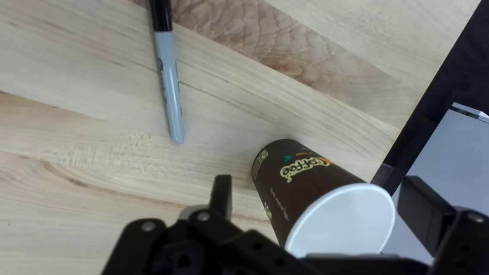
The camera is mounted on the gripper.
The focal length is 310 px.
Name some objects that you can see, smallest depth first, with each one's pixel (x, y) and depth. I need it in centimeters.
- brown paper coffee cup: [312, 204]; 19.8 cm
- gray marker pen: [172, 85]; 22.7 cm

